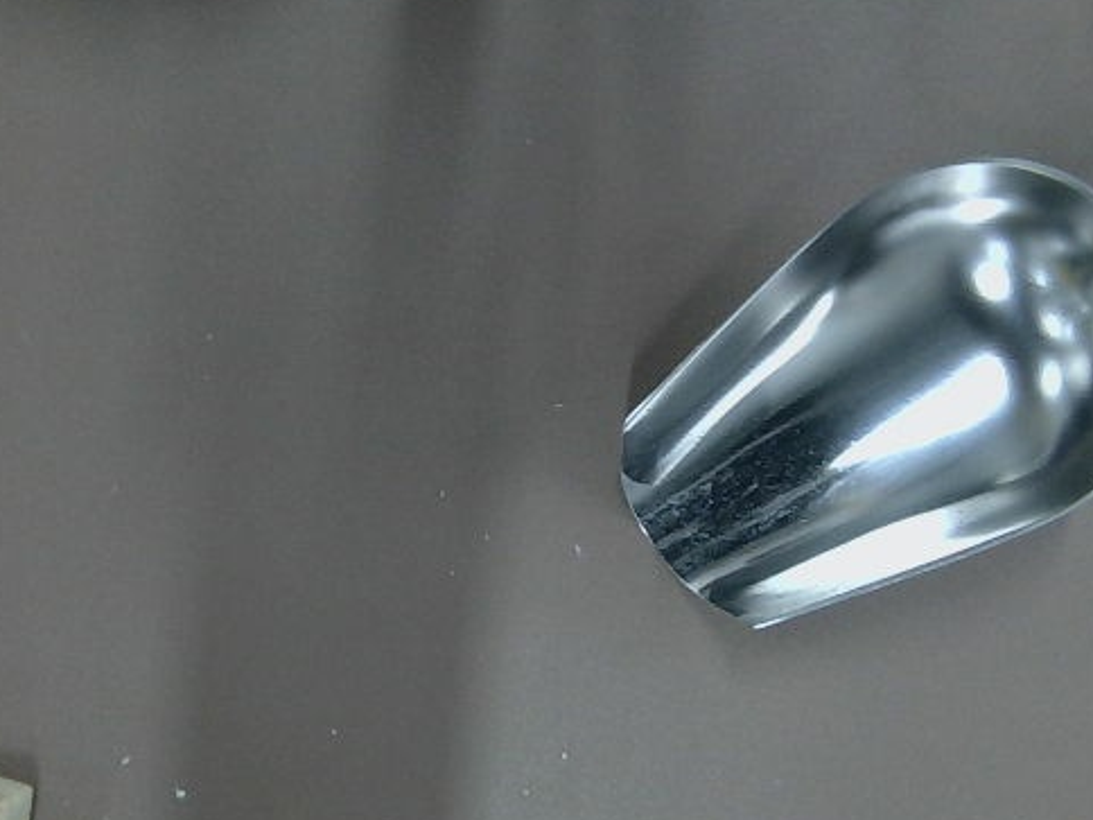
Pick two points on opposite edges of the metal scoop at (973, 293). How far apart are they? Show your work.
Real size ≈ 9.5 cm
Edge pixels: (926, 173), (1061, 515)
Apparent size = √((1061 - 926)² + (515 - 173)²) = 368 px
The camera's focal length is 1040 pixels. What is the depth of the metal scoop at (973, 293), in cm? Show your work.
Depth = focal length × real size / apparent size = 1040 × 9.5 / 368 = 26.8 cm
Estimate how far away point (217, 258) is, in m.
0.31
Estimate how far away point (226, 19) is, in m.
0.30
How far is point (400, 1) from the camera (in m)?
0.30
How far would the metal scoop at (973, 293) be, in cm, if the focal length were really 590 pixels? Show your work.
Depth = focal length × real size / apparent size = 590 × 9.5 / 368 = 15.2 cm
